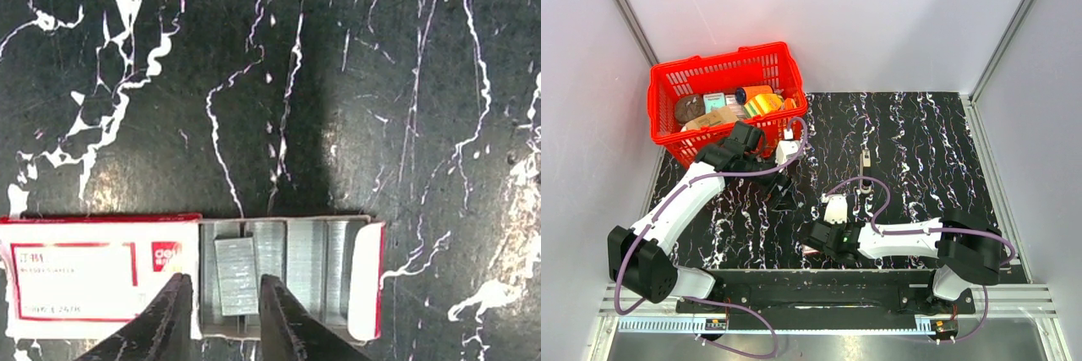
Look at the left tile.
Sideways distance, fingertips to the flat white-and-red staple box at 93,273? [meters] 0.043 m to the left
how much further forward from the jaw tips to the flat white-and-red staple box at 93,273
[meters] 0.012 m
